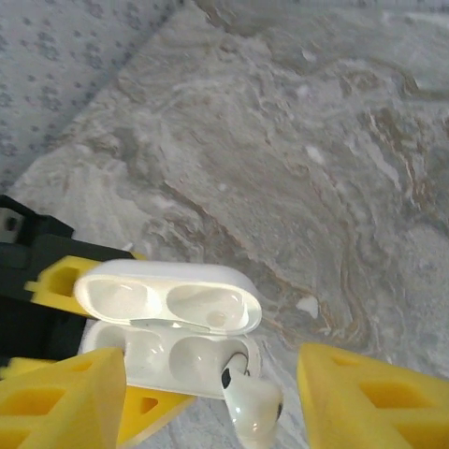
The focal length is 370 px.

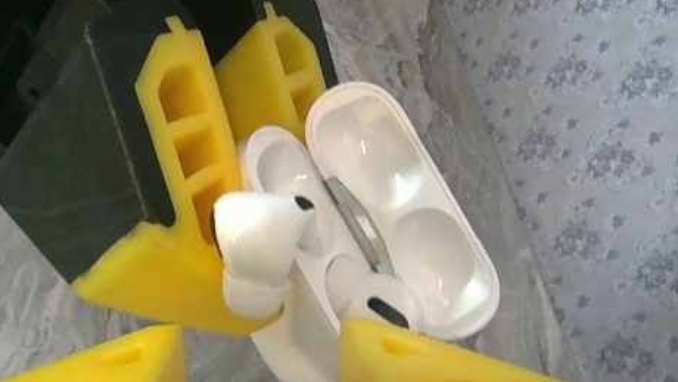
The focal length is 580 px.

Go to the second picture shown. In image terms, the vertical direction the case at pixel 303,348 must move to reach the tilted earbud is up.
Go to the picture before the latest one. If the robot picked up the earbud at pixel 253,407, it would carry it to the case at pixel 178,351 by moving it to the left in the frame.
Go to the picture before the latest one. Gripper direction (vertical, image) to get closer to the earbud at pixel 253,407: down.
